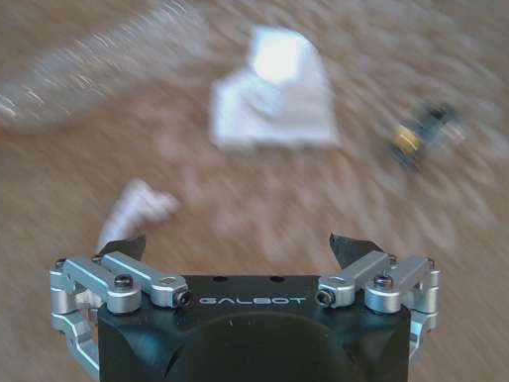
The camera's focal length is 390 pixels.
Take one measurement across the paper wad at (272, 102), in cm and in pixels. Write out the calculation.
True size ≈ 12.2 cm
Opposite edges: (272, 28), (273, 144)
Size in the image = √((273 - 272)² + (144 - 28)²) = 116 px
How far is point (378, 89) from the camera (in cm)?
45.4
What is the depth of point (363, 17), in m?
0.497
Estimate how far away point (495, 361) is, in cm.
35.2
